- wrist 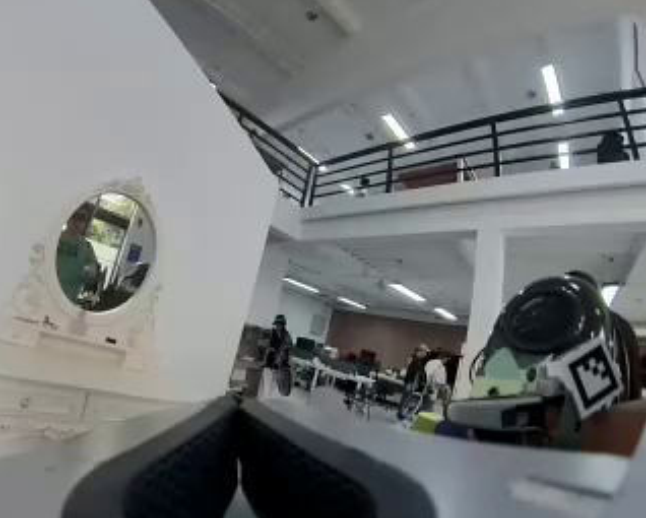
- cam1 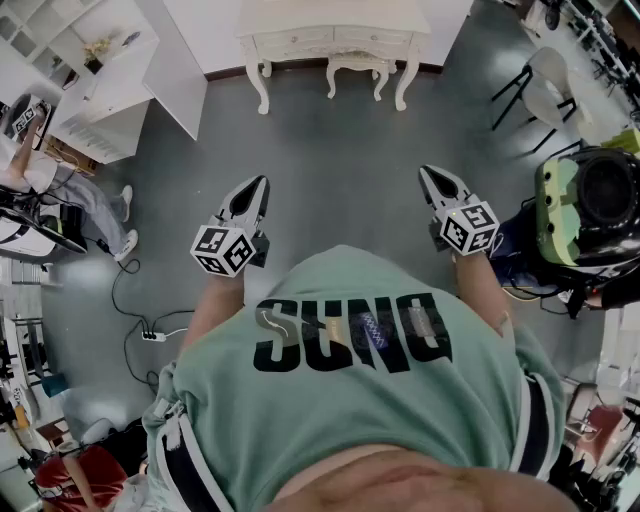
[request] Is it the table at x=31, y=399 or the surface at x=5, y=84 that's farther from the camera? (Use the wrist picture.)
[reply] I'd go with the surface at x=5, y=84.
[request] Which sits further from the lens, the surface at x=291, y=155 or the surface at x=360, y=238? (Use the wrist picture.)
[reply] Probably the surface at x=291, y=155.
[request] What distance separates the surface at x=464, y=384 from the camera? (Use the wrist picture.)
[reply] 2.50 meters from the camera.
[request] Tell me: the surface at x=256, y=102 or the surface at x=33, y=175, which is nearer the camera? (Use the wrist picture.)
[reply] I'd say the surface at x=33, y=175.
